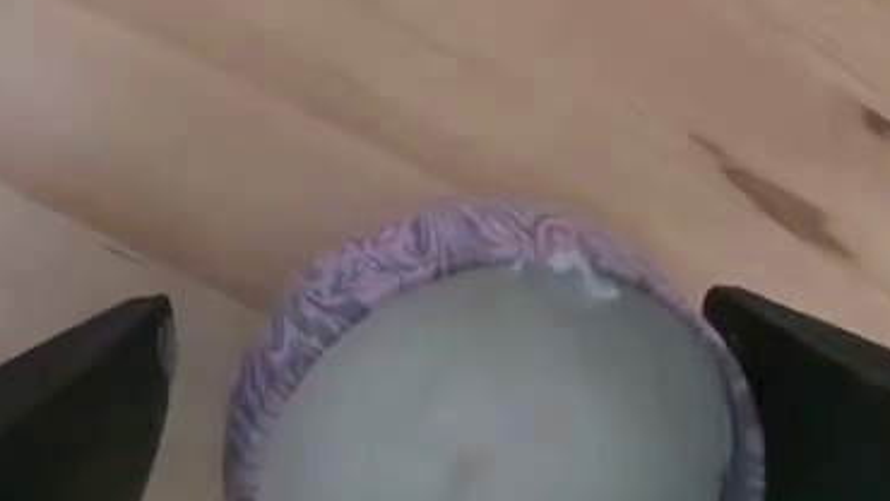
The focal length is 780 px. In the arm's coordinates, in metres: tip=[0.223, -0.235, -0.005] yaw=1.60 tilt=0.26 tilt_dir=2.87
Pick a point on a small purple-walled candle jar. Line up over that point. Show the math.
Small purple-walled candle jar: at (489, 410)
Going straight down, the gripper lands at: (450, 321)
Error right in the image ≈ 0.003 m
Error up in the image ≈ -0.006 m
Image right, in the arm's axes = (cos(yaw), sin(yaw)) = (cos(1.60), sin(1.60)) = (-0.029, 1.000)
Image up, in the arm's axes = (-sin(yaw), cos(yaw)) = (-1.000, -0.029)
Move = error right · image right + error up · image up = 0.003 · (-0.029, 1.000) + (-0.006) · (-1.000, -0.029) = (0.006, 0.003) m
Target = tip + move = (0.223, -0.235) + (0.006, 0.003) = (0.229, -0.232) m
Distance to move = √(0.006² + 0.003²) = 0.007 m
Lined up before the move (within 0.02 m)? 0.007 < 0.02, so yes
